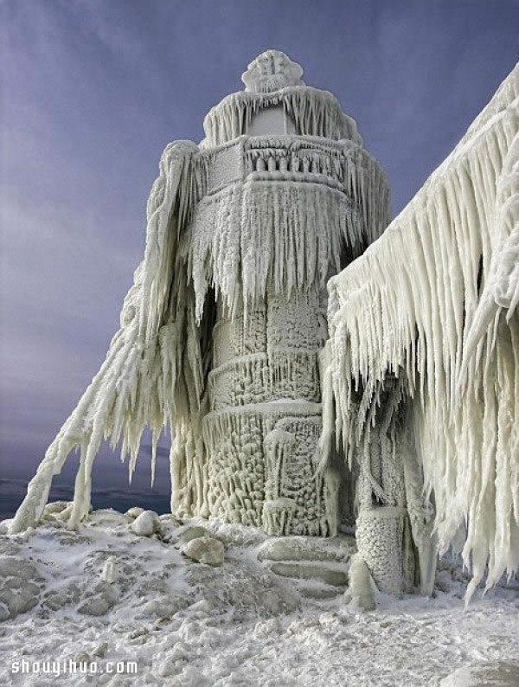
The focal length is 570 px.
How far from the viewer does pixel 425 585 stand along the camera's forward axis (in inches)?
314

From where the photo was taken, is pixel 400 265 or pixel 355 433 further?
pixel 355 433

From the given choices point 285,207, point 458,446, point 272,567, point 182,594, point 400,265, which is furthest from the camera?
point 285,207

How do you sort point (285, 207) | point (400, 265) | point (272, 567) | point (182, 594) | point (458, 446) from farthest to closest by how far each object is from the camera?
point (285, 207), point (272, 567), point (182, 594), point (400, 265), point (458, 446)

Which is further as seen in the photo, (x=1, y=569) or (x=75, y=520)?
(x=75, y=520)

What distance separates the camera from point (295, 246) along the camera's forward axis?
10133 millimetres

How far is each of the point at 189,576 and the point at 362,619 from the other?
219 centimetres

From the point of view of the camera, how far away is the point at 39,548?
741cm

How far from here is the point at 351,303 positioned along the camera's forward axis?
709 centimetres

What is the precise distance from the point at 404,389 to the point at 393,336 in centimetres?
203

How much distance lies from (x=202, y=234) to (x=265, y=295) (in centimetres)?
166

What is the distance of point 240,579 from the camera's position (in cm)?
737

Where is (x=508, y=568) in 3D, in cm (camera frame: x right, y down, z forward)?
(179, 163, 408)

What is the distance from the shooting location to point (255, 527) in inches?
366

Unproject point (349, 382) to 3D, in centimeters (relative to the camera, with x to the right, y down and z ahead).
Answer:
(123, 54, 775)

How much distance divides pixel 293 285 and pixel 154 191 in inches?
126

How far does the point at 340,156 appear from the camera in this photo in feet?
35.8

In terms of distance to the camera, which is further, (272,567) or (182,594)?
(272,567)

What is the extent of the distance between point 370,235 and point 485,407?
7.36m

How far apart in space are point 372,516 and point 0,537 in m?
5.05

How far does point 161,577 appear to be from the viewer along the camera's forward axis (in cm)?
710

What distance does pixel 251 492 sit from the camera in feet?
31.2

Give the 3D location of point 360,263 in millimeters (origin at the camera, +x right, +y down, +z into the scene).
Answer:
(1193, -947, 6691)
